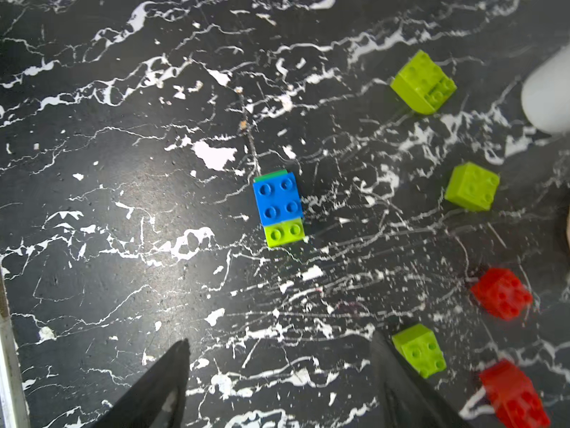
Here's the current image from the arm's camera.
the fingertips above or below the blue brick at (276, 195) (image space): below
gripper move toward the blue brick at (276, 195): 6 mm to the left, 22 mm up and 103 mm forward
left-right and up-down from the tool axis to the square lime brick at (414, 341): 117 mm to the right and 101 mm down
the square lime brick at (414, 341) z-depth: 215 mm
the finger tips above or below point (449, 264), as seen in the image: below
